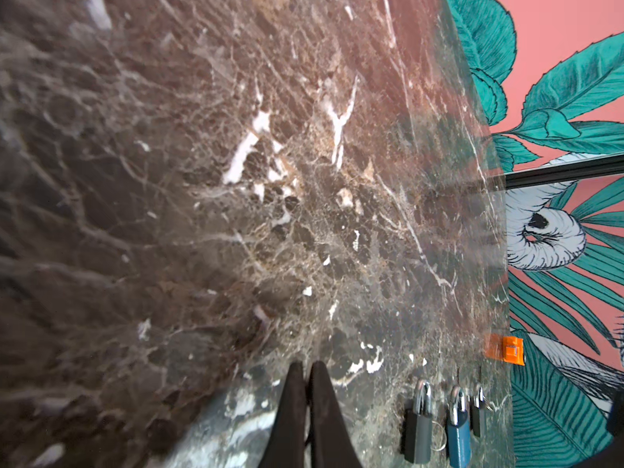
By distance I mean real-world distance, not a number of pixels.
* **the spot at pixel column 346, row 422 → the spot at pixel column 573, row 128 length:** 75 cm
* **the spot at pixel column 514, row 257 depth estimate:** 68 cm
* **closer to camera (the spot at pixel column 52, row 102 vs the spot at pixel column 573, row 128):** the spot at pixel column 52, row 102
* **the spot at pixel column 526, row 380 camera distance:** 59 cm
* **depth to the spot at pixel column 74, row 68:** 7 cm
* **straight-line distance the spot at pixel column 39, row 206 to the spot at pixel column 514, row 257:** 85 cm
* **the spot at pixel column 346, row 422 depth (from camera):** 15 cm
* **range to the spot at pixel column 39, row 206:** 6 cm
